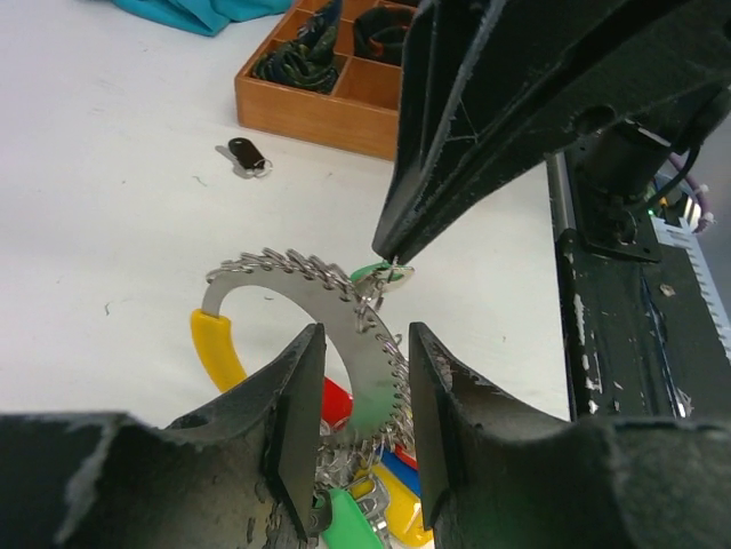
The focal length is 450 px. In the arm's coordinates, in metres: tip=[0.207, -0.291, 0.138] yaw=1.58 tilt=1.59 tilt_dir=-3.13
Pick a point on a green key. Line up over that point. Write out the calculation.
Green key: pixel (351, 531)
Where the gripper would land: (356, 386)
Gap right in the picture ≈ 0.004 m
Gap up in the picture ≈ -0.037 m
Picture right, in the arm's axes = (cos(yaw), sin(yaw)) = (cos(1.58), sin(1.58)) = (-0.009, 1.000)
Picture up, in the arm's axes = (-sin(yaw), cos(yaw)) = (-1.000, -0.009)
Move = gap right × picture right + gap up × picture up = 0.004 × (-0.009, 1.000) + (-0.037) × (-1.000, -0.009) = (0.037, 0.004) m
New position = tip + move = (0.207, -0.291) + (0.037, 0.004) = (0.244, -0.287) m
Distance to move = √(0.037² + 0.004²) = 0.037 m
Already lined up (within 0.02 m)? 0.037 ≥ 0.02, so no
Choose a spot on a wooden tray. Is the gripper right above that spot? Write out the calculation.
Wooden tray: pixel (354, 119)
Where the gripper would land: (356, 386)
Gap right in the picture ≈ -0.003 m
Gap up in the picture ≈ 0.281 m
Picture right, in the arm's axes = (cos(yaw), sin(yaw)) = (cos(1.58), sin(1.58)) = (-0.009, 1.000)
Picture up, in the arm's axes = (-sin(yaw), cos(yaw)) = (-1.000, -0.009)
Move = gap right × picture right + gap up × picture up = -0.003 × (-0.009, 1.000) + 0.281 × (-1.000, -0.009) = (-0.281, -0.006) m
New position = tip + move = (0.207, -0.291) + (-0.281, -0.006) = (-0.074, -0.297) m
Distance to move = √((-0.281)² + (-0.006)²) = 0.281 m
Lined up (within 0.02 m)? 0.281 ≥ 0.02, so no
